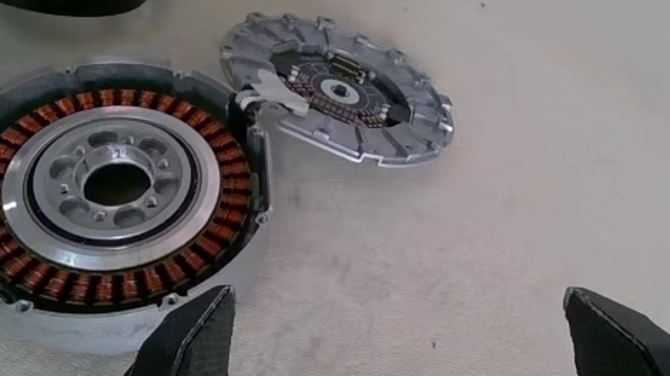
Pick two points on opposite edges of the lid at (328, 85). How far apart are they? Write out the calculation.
True size ~ 9.1 cm
Endpoints: (226, 38), (450, 141)
Size in the image = sqrt((450 - 226)**2 + (141 - 38)**2) = 247 px
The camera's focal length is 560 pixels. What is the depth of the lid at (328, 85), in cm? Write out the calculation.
Depth = focal length * true size / size in the image = 560 * 9.1 / 247 = 20.6 cm
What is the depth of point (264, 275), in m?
0.18
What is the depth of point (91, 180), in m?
0.17
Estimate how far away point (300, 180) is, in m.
0.20
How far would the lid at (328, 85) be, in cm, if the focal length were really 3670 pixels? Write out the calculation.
Depth = focal length * true size / size in the image = 3670 * 9.1 / 247 = 135.2 cm
